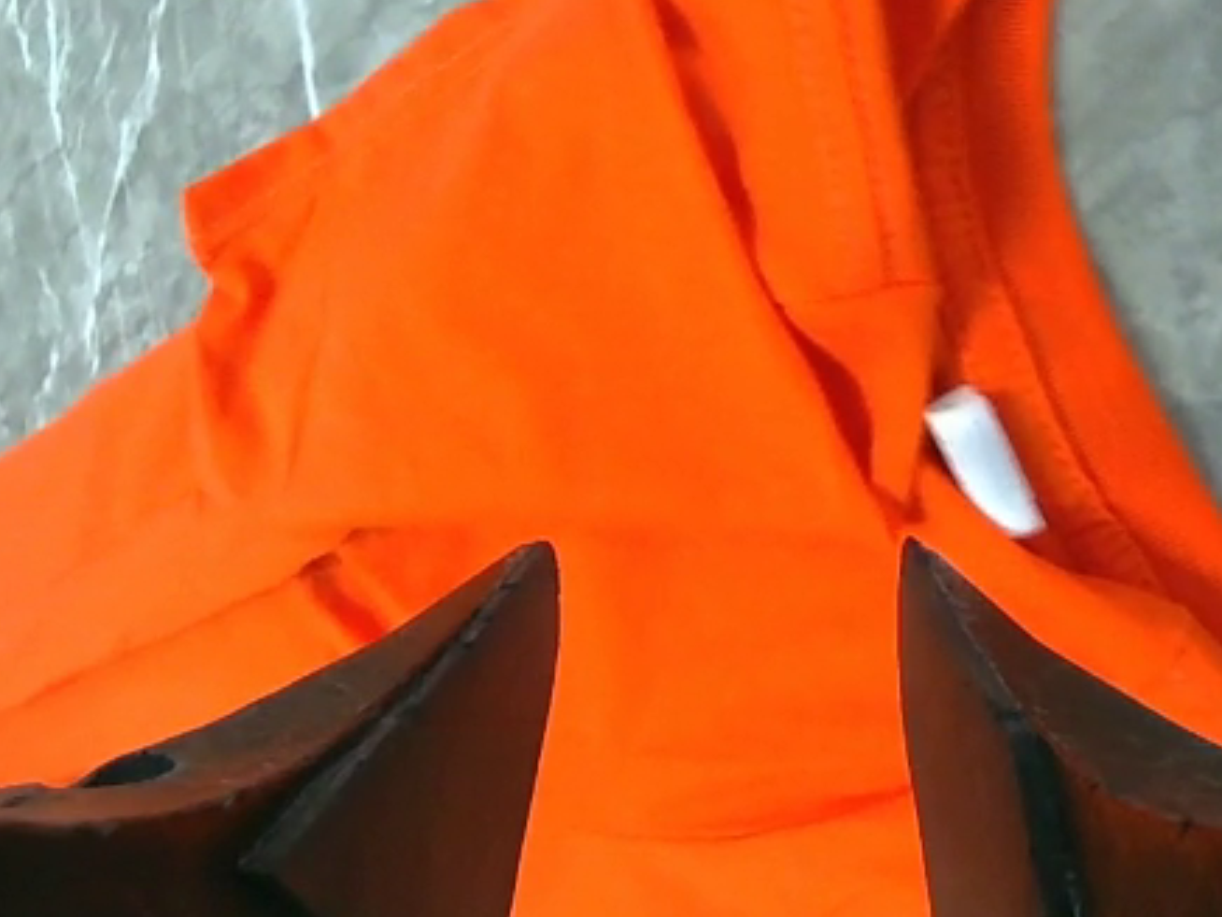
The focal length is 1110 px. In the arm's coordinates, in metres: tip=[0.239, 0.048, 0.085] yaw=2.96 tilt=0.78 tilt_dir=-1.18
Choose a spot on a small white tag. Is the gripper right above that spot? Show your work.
Small white tag: pixel (985, 461)
Where the gripper would land: (892, 465)
Offset right in the picture: about 0.017 m
Offset up in the picture: about 0.002 m
Picture right, in the arm's axes = (cos(yaw), sin(yaw)) = (cos(2.96), sin(2.96)) = (-0.984, 0.181)
Picture up, in the arm's axes = (-sin(yaw), cos(yaw)) = (-0.181, -0.984)
Move = offset right * picture right + offset up * picture up = 0.017 * (-0.984, 0.181) + 0.002 * (-0.181, -0.984) = (-0.017, 0.001) m
Target = tip + move = (0.239, 0.048) + (-0.017, 0.001) = (0.222, 0.049) m
Length of the move = sqrt((-0.017)^2 + 0.001^2) = 0.017 m
Lined up (within 0.02 m)? 0.017 < 0.02, so yes
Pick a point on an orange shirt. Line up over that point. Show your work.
Orange shirt: pixel (545, 413)
Where the gripper would land: (892, 465)
Offset right in the picture: about -0.076 m
Offset up in the picture: about 0.002 m
Picture right, in the arm's axes = (cos(yaw), sin(yaw)) = (cos(2.96), sin(2.96)) = (-0.984, 0.181)
Picture up, in the arm's axes = (-sin(yaw), cos(yaw)) = (-0.181, -0.984)
Move = offset right * picture right + offset up * picture up = -0.076 * (-0.984, 0.181) + 0.002 * (-0.181, -0.984) = (0.074, -0.016) m
Target = tip + move = (0.239, 0.048) + (0.074, -0.016) = (0.313, 0.032) m
Length of the move = sqrt(0.074^2 + (-0.016)^2) = 0.076 m
Lined up already (within 0.02 m)? 0.076 >= 0.02, so no
